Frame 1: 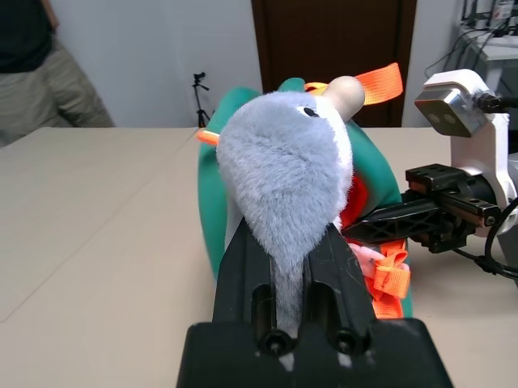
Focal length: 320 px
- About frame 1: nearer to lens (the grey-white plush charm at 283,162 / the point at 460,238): grey-white plush charm at 283,162
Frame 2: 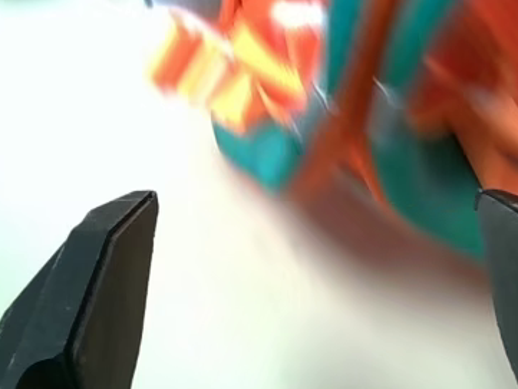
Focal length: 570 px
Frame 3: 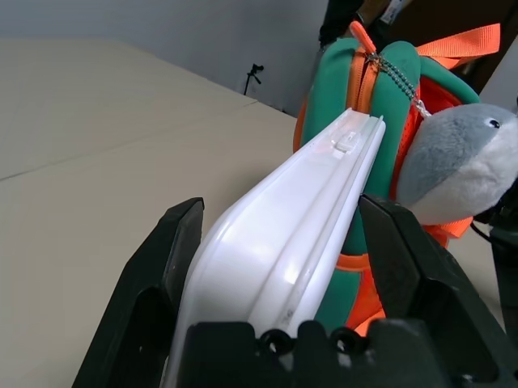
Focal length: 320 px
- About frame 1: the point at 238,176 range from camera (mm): 105
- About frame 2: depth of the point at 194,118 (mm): 320
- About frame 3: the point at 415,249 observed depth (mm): 87
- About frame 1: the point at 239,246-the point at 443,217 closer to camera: point at 239,246
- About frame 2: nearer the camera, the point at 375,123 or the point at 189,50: point at 375,123
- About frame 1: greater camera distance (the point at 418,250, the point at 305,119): point at 418,250
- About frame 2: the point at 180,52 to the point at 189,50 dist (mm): 4
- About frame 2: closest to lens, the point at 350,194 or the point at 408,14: point at 408,14
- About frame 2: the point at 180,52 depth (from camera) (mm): 243
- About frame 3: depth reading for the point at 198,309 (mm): 81
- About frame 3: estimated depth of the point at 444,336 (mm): 74
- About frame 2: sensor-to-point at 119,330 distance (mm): 97
